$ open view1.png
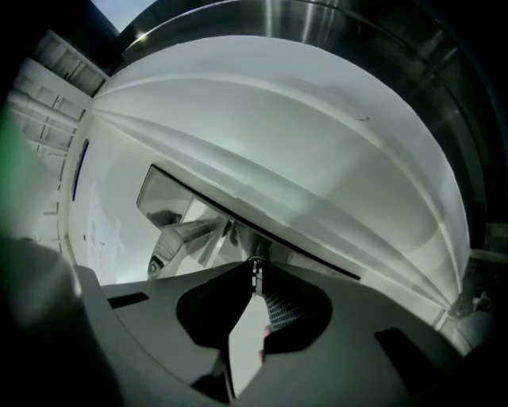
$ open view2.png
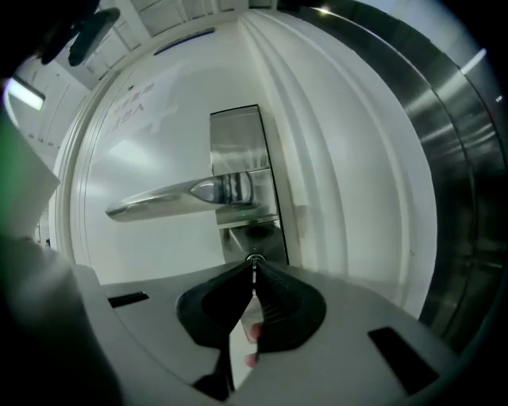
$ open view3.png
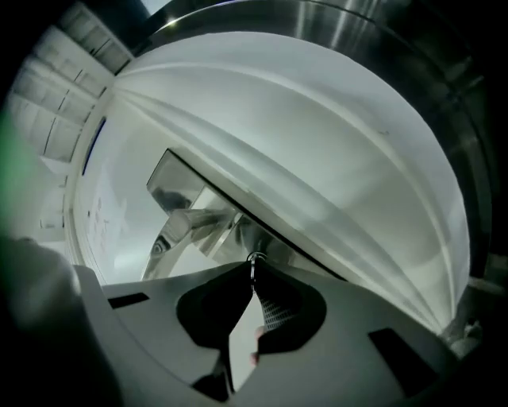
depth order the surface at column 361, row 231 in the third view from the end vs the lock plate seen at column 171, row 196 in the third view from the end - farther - the lock plate seen at column 171, row 196 in the third view from the end
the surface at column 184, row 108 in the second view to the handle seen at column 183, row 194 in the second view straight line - 187 millimeters
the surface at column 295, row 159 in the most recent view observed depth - 95 millimeters
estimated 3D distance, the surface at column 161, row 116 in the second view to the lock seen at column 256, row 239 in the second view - 253 millimeters
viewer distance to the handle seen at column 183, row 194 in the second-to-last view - 64 millimeters
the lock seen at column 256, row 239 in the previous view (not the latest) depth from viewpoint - 118 millimeters
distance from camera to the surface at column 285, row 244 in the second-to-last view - 120 millimeters
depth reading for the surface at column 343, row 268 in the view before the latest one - 90 millimeters
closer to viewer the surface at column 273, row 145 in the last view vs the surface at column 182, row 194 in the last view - the surface at column 273, row 145 in the last view
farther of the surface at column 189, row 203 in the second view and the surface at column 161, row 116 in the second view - the surface at column 161, row 116 in the second view
